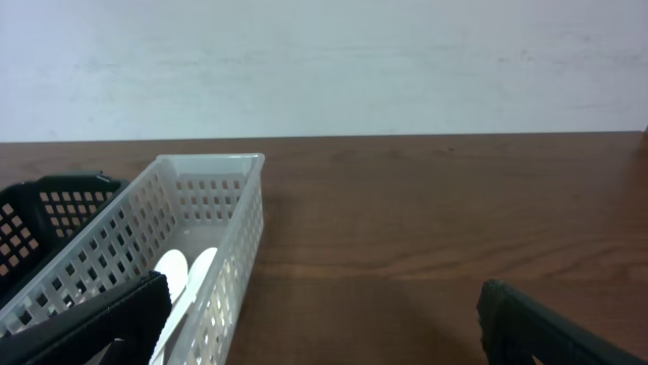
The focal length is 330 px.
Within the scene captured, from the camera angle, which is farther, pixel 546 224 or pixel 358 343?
pixel 546 224

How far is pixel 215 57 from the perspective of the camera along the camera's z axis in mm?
552

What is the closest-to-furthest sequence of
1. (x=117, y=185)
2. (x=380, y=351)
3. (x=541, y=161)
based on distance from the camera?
1. (x=380, y=351)
2. (x=117, y=185)
3. (x=541, y=161)

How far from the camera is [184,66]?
56.1 cm

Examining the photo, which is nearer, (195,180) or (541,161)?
(195,180)

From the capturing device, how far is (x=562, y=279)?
12.17 inches

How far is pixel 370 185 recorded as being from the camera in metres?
0.465

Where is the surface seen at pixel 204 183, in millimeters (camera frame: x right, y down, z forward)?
(-133, 1, 366)

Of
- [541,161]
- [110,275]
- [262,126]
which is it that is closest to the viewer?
[110,275]

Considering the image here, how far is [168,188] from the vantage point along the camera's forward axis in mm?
365

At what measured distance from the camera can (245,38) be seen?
53.4 cm

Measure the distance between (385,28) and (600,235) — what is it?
39.9cm

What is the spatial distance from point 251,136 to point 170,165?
0.913ft

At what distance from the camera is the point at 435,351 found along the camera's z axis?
0.836 ft

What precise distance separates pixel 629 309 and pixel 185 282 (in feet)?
1.261

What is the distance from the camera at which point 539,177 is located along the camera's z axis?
0.466 m

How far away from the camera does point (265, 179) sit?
0.486m

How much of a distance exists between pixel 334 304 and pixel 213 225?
0.582 ft

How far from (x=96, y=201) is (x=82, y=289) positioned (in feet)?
0.369

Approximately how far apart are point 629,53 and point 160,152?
2.616 ft

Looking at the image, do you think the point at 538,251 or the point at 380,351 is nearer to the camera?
the point at 380,351

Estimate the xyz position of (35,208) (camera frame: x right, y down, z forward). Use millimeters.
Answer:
(-297, 27, 334)

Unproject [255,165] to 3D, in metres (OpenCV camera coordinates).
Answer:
(-0.070, -0.017, 0.335)
